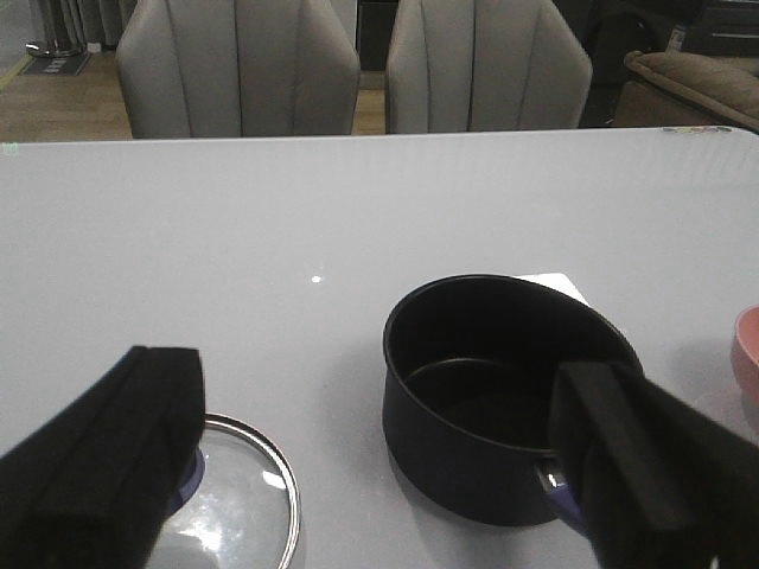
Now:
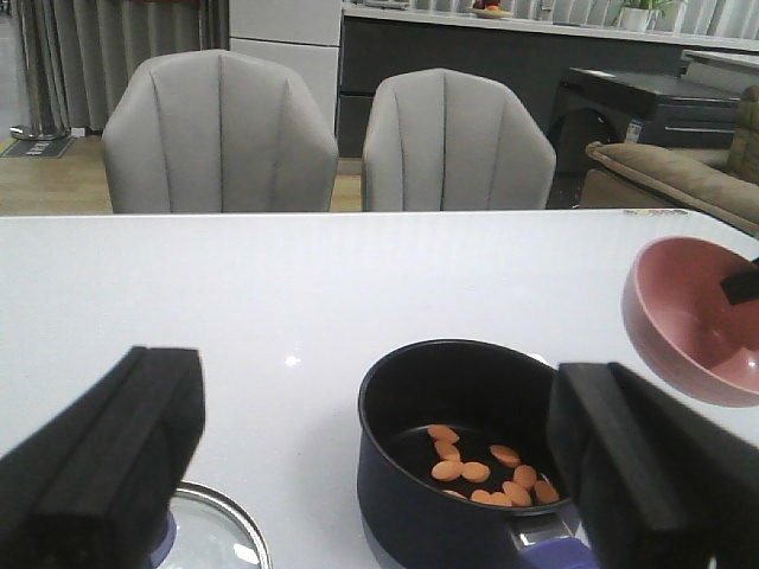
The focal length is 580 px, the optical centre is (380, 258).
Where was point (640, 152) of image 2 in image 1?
[683, 61]
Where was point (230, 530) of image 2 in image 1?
[258, 459]
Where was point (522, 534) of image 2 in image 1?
[550, 474]
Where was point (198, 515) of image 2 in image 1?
[227, 445]
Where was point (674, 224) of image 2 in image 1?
[717, 142]
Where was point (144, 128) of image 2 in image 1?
[158, 45]
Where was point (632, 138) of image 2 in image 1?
[675, 45]
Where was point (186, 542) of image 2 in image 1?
[216, 472]
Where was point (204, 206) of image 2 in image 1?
[224, 128]
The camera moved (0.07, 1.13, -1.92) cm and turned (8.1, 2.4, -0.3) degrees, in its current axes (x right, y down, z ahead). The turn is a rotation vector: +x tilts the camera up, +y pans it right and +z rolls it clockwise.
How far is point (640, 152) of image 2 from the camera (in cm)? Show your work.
Same point in image 1: (683, 61)
Lens distortion: small
Without the rotation = (683, 61) rotated by (-8.1, -2.4, 0.3) degrees = (643, 153)
Disparity in x = 643 - 640 = 3 px, too small to triangulate
Depth by eye ≈ 181.1 cm
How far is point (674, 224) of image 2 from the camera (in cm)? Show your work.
Same point in image 1: (717, 142)
Lens distortion: small
Without the rotation = (717, 142) rotated by (-8.1, -2.4, 0.3) degrees = (680, 229)
Disparity in x = 680 - 674 = 6 px, too small to triangulate
Depth by eye ≈ 103.9 cm
